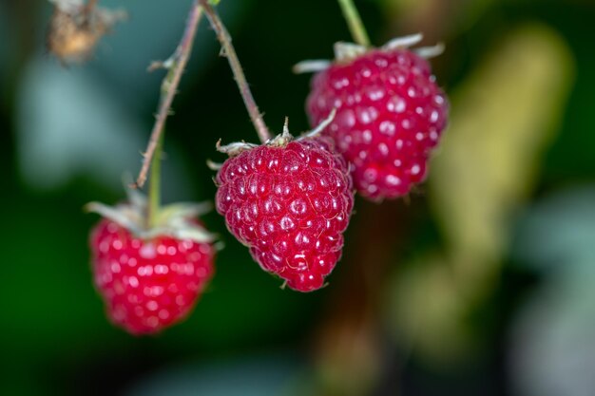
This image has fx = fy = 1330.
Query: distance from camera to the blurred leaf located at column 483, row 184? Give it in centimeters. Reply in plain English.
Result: The z-distance from the camera to the blurred leaf located at column 483, row 184 is 26.4 centimetres.
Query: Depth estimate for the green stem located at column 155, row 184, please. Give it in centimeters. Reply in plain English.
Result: The camera sees the green stem located at column 155, row 184 at a depth of 19.0 centimetres.
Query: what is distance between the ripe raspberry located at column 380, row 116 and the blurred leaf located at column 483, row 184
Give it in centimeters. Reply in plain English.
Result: The vector from the ripe raspberry located at column 380, row 116 to the blurred leaf located at column 483, row 184 has a length of 8.9 centimetres.
